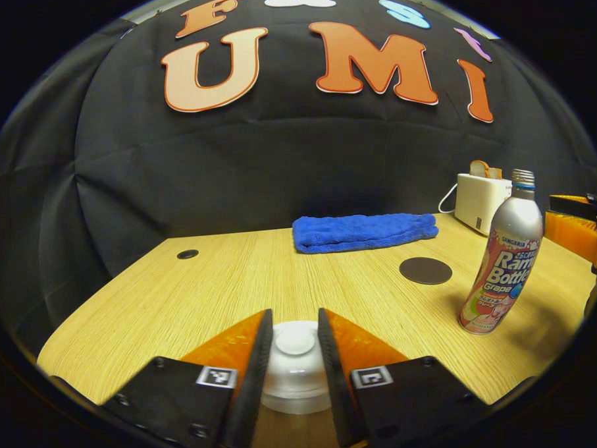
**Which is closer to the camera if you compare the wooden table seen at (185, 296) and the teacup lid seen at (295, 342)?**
The teacup lid.

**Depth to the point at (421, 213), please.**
60.1 centimetres.

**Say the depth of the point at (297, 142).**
50.6 centimetres.

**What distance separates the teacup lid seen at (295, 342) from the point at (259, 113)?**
54.8 centimetres.

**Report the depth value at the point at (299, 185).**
56.2 centimetres.

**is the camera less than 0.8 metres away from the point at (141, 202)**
Yes.

